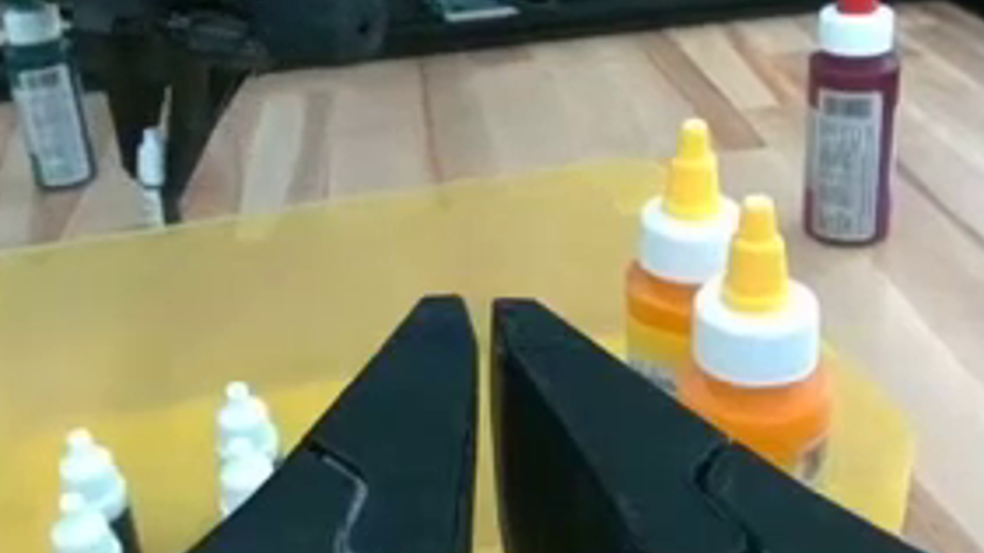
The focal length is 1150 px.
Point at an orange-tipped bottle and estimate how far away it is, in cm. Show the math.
Pixel: (758, 386)
Edges: (695, 337), (817, 337)
Size in the image = 817 - 695 = 122 px
True size ≈ 2.6 cm
Depth = focal length * true size / size in the image = 1150 * 2.6 / 122 = 24.5 cm
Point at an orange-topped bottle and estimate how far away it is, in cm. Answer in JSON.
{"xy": [688, 225], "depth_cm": 29.1}
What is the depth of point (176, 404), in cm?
41.3
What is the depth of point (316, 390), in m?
0.41
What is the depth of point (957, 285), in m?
0.43
